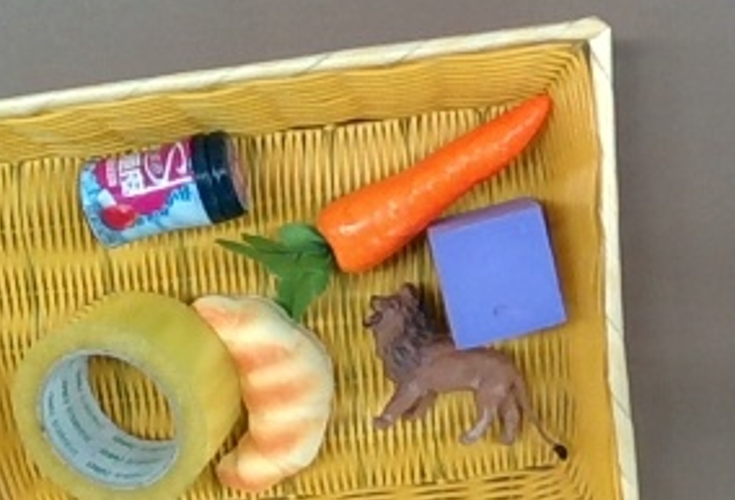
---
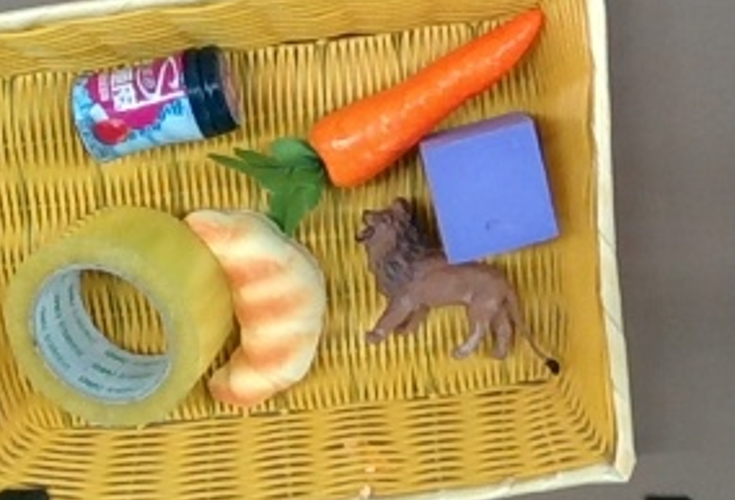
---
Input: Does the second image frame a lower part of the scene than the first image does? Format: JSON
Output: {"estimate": "yes"}
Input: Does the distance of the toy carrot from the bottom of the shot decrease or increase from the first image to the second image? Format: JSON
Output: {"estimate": "increase"}
